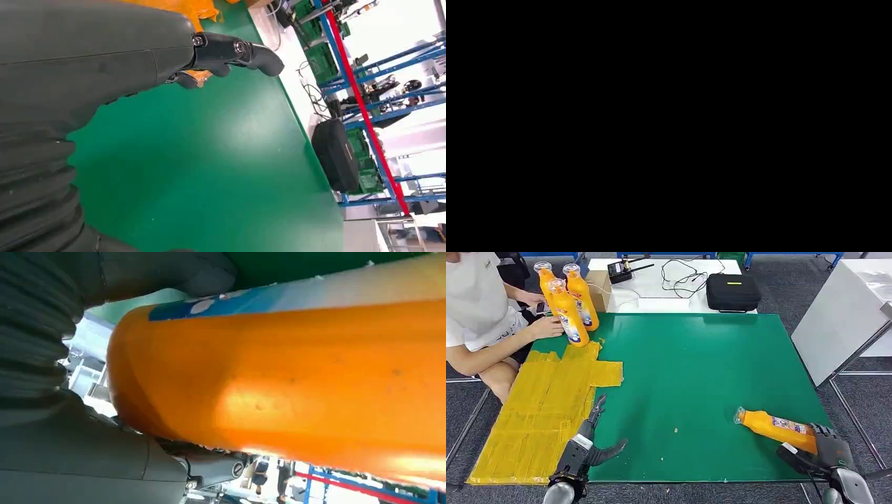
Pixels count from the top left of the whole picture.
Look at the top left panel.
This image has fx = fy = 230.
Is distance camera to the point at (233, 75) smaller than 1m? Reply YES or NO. YES
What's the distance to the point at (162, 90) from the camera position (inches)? roughly 14.1in
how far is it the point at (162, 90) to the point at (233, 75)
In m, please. roughly 0.242m
